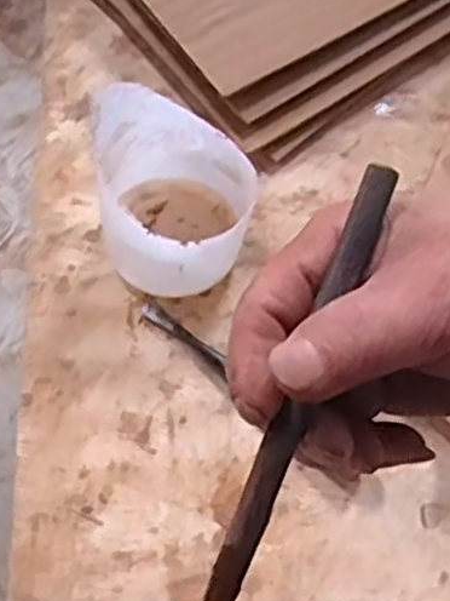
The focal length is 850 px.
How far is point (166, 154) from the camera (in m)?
0.499
